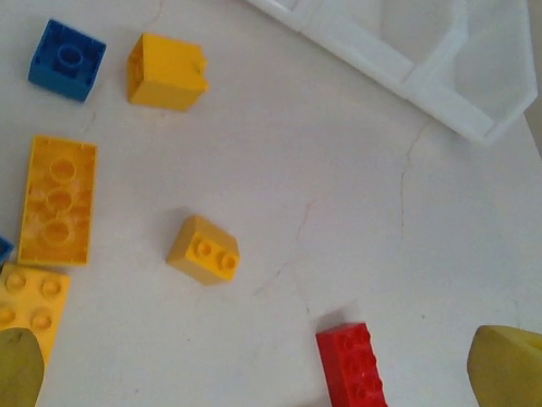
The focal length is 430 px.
[INFO] the orange lego seen at x=56, y=224 longest dimension: 6.3 cm
[INFO] estimated depth of the small yellow lego seen at x=29, y=299: 20.3 cm
